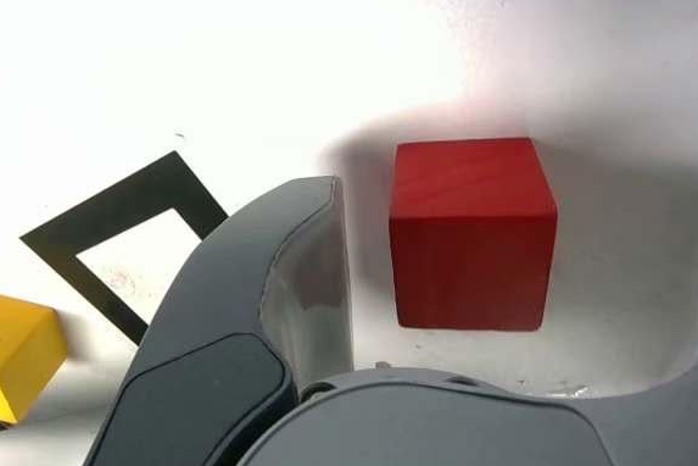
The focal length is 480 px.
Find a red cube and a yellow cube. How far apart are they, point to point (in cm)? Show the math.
Red cube: at (474, 209), depth ≈ 11.7 cm
Yellow cube: at (7, 349), depth ≈ 21.1 cm
Difference in the image plane ≈ 19.1 cm
Depth difference = 21.1 − 11.7 = 9.4 cm
Total distance = √(difference in the image plane² + depth difference²) = √(19.1² + 9.4²) = 21.3 cm
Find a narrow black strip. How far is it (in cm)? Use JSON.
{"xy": [162, 187], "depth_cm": 17.6}
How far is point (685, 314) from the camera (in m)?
0.171
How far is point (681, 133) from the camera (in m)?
0.134
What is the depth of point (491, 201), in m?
0.118
